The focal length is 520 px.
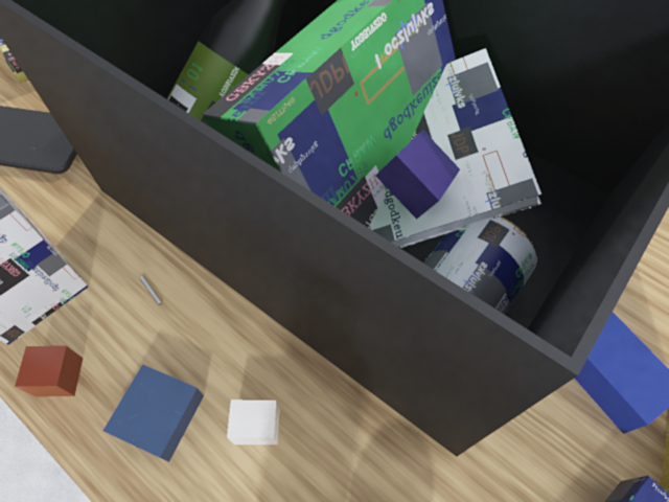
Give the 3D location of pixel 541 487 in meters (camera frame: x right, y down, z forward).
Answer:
(0.151, 0.173, 0.380)

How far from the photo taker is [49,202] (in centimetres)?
50.0

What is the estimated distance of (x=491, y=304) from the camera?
1.238 ft

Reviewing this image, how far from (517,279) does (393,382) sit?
126 mm

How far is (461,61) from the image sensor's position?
43.1cm

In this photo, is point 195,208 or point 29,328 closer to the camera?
point 195,208

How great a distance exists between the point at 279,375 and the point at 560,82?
1.133ft

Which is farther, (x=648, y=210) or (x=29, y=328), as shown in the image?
(x=29, y=328)

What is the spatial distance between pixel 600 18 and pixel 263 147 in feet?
0.904

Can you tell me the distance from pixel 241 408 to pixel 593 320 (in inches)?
10.06

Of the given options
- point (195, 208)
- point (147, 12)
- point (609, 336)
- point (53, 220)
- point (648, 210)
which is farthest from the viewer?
point (53, 220)

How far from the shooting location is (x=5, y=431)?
1159 mm

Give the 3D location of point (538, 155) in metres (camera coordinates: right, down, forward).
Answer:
(0.206, -0.096, 0.524)

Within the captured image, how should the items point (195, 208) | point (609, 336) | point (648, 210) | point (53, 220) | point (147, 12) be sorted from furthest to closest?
point (53, 220) → point (147, 12) → point (609, 336) → point (195, 208) → point (648, 210)

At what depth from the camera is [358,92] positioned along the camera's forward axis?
0.368m

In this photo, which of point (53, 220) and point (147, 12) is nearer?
point (147, 12)

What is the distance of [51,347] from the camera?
398 millimetres

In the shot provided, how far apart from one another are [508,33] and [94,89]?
337mm

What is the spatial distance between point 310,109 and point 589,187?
1.027 ft

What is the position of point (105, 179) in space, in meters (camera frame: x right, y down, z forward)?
(-0.203, -0.063, 0.462)

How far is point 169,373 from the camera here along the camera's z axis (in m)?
0.420

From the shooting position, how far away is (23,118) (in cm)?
54.0

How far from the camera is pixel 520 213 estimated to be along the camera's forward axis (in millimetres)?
492
